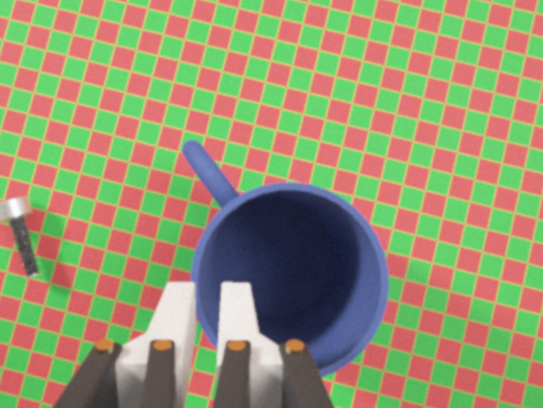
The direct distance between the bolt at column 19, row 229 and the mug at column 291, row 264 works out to 15.7 cm.
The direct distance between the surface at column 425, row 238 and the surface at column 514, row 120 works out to 8.9 cm.
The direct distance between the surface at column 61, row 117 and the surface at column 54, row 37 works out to 5.0 cm.
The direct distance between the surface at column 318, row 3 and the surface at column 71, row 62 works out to 15.5 cm.
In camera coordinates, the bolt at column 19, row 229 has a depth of 28.1 cm.
